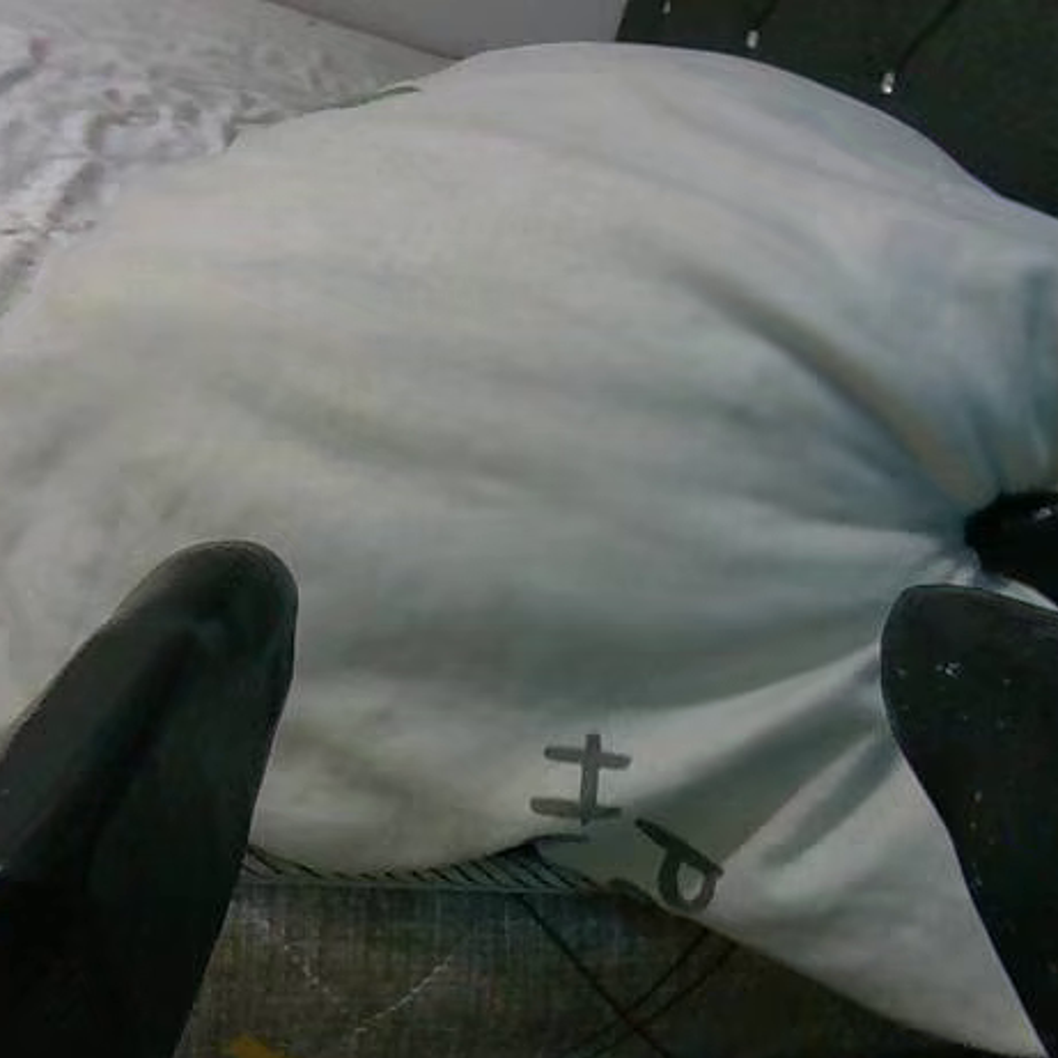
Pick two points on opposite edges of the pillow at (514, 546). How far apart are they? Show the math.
Real size ≈ 22.4 cm
Endpoints: (416, 868), (668, 48)
Apparent size = √((668 - 416)² + (868 - 48)²) = 858 px
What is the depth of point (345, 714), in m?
0.194
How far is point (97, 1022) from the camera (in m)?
0.061
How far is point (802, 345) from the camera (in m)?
0.185
